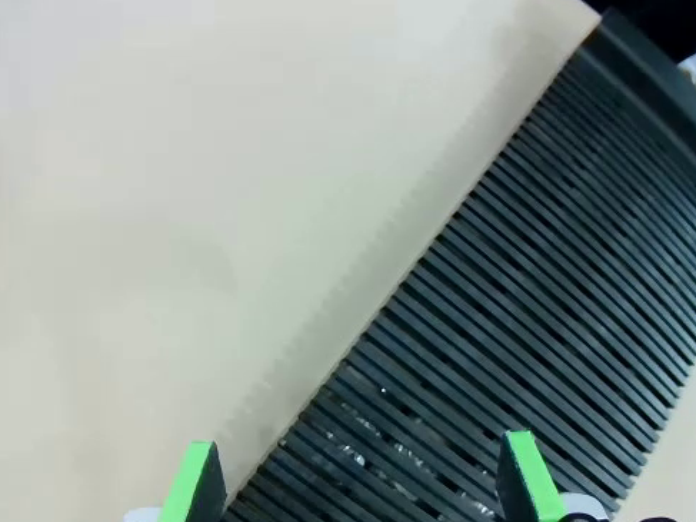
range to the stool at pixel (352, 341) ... not in this picture
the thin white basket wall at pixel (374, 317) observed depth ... not in this picture
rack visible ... yes
